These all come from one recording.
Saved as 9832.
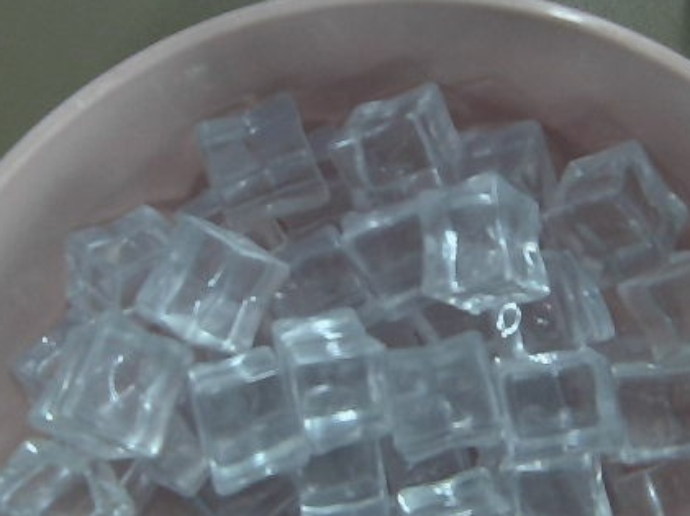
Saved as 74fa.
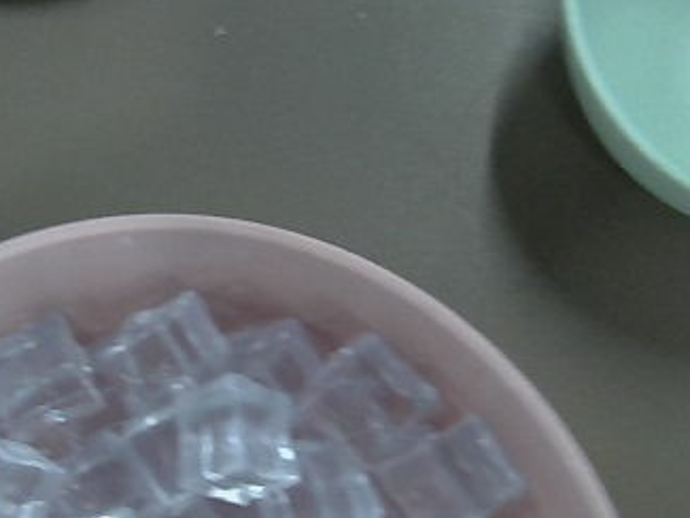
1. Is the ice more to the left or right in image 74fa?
Left
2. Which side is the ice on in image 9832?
Right
